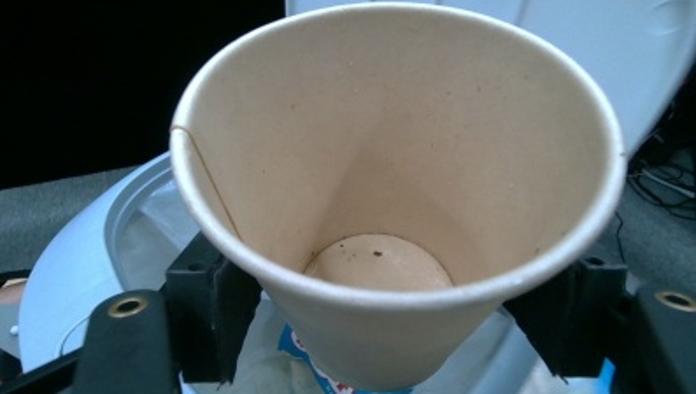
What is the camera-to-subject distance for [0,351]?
262 mm

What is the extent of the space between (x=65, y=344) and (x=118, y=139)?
1575 millimetres

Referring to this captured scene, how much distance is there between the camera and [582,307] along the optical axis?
0.066 metres

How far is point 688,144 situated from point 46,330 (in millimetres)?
2175

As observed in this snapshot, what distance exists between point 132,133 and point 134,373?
1.650 metres

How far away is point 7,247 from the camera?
1268 millimetres

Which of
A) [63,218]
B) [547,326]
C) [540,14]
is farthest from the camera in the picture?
[63,218]

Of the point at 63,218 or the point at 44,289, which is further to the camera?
the point at 63,218

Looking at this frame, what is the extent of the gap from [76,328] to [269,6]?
1.399 meters

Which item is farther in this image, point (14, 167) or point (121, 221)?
point (14, 167)

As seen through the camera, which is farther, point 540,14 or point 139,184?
point 139,184

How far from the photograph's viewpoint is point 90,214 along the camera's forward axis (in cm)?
16.9

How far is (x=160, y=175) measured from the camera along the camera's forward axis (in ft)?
0.647

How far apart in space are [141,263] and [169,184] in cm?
4.4

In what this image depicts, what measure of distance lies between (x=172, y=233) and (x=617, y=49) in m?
0.213

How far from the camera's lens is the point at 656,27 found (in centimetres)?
10.4

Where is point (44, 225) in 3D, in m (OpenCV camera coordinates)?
(-1.084, 0.100, 1.342)

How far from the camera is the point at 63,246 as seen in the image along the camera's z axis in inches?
6.18

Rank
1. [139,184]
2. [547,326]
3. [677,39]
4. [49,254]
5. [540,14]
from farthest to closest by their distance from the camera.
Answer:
[139,184] > [49,254] > [540,14] > [677,39] > [547,326]

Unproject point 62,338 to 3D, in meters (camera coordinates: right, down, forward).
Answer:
(-0.097, 0.048, 0.128)

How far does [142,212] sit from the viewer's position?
0.193m

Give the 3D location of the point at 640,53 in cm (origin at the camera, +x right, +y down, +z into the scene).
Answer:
(8.4, -4.1, 10.9)

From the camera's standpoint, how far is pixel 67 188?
147.9 centimetres
